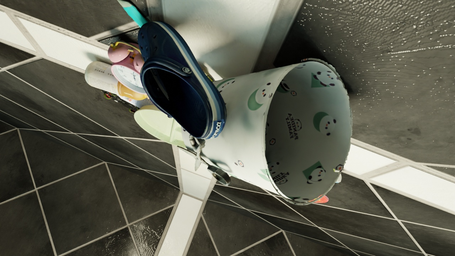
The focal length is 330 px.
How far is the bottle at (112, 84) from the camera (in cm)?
83.3
